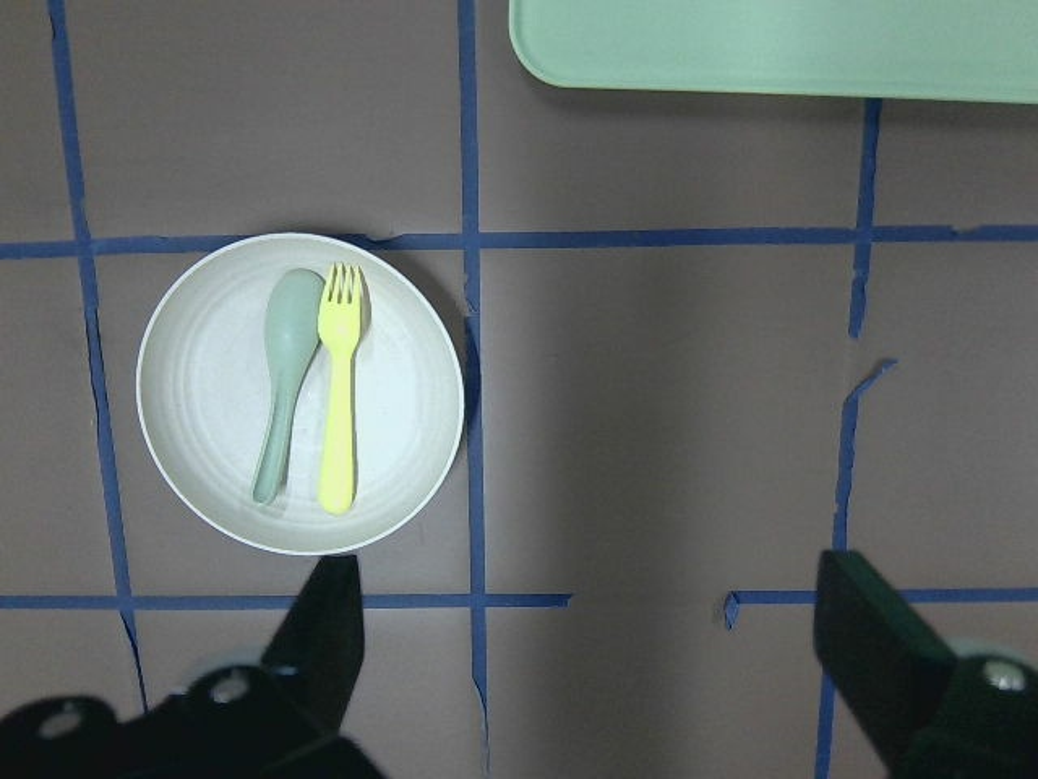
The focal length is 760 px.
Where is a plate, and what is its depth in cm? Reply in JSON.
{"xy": [193, 408], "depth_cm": 48.6}
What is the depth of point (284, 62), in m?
0.448
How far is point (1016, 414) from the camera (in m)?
0.484
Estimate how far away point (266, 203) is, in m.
0.466
